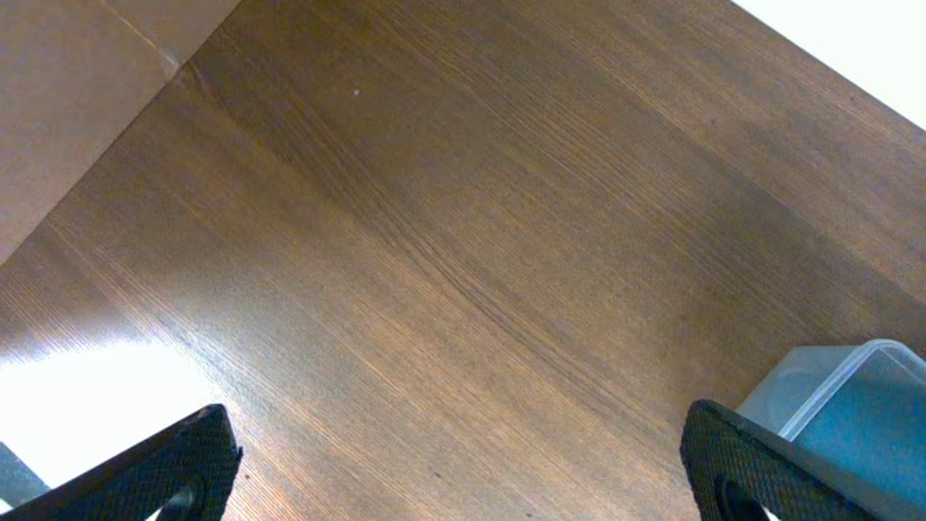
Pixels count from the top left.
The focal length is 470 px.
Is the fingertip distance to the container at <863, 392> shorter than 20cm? no
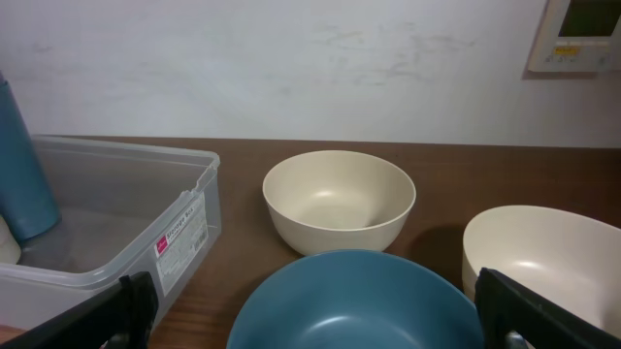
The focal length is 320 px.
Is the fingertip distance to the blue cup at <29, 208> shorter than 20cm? no
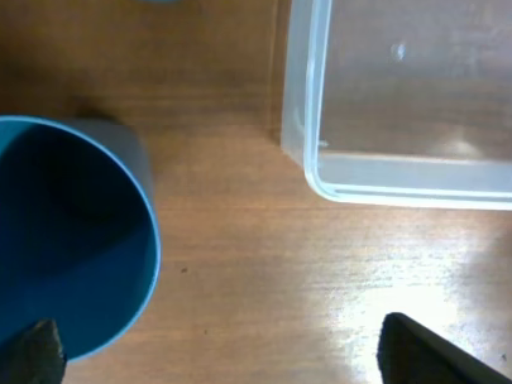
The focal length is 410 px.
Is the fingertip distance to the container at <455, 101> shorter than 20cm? no
